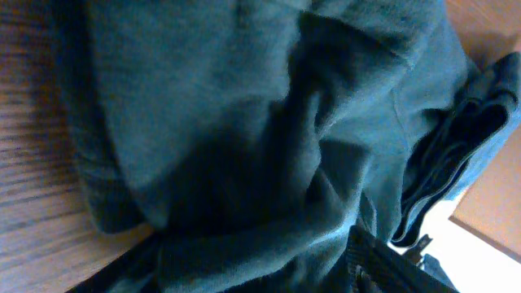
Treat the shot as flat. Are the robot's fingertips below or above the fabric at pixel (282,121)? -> below
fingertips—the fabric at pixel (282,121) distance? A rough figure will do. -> 5 cm
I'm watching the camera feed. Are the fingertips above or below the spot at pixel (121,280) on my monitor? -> above
